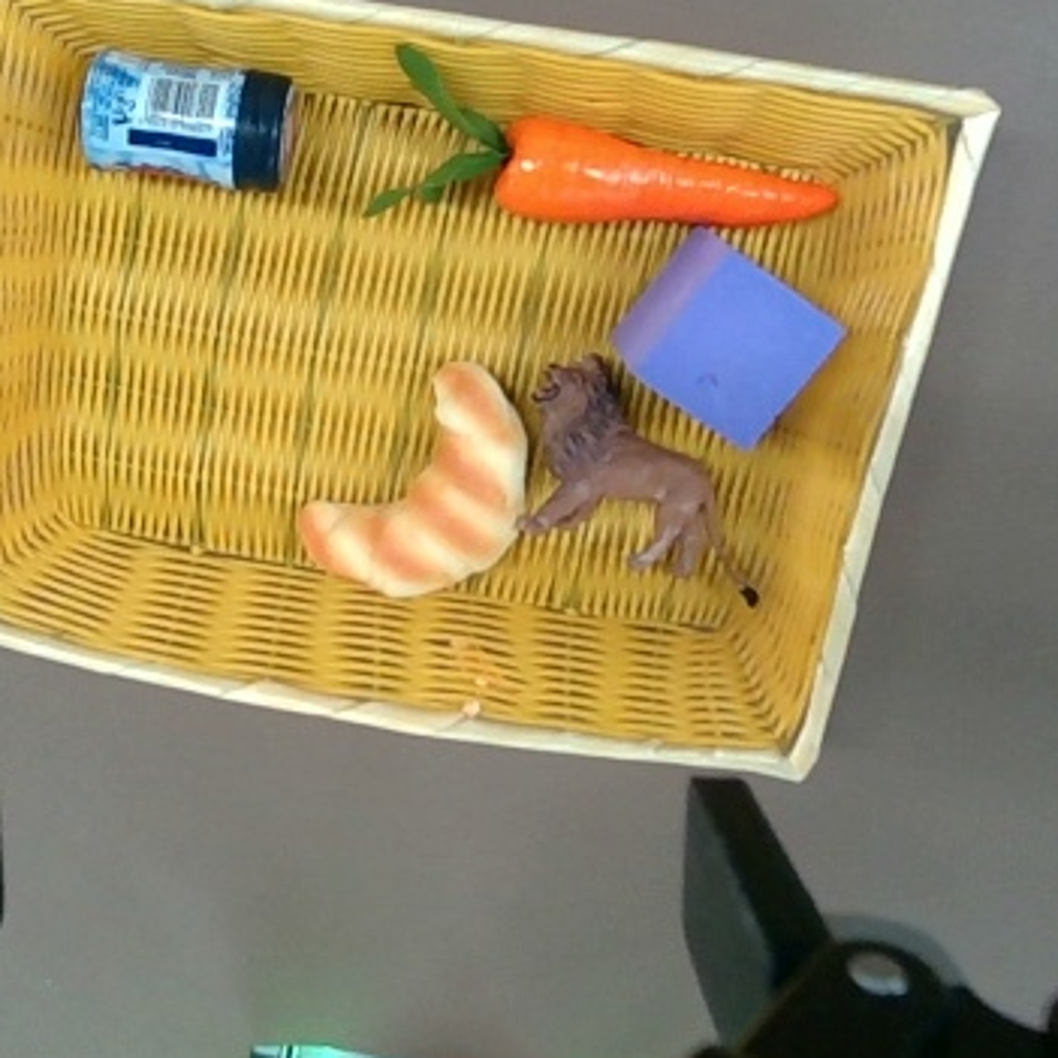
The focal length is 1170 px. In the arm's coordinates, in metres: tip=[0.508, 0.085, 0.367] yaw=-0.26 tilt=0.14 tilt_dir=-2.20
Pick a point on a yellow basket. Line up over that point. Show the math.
Yellow basket: at (37, 498)
Going straight down, the gripper lands at: (440, 315)
Error right in the image ~ -0.187 m
Error up in the image ~ -0.086 m
Image right, in the arm's axes = (cos(yaw), sin(yaw)) = (cos(-0.26), sin(-0.26)) = (0.966, -0.257)
Image up, in the arm's axes = (-sin(yaw), cos(yaw)) = (0.257, 0.966)
Move = error right * image right + error up * image up = -0.187 * (0.966, -0.257) + (-0.086) * (0.257, 0.966) = (-0.203, -0.035) m
New position = tip + move = (0.508, 0.085) + (-0.203, -0.035) = (0.305, 0.050) m
Length of the move = sqrt((-0.203)**2 + (-0.035)**2) = 0.206 m
Lined up before the move (within 0.02 m)? 0.206 >= 0.02, so no
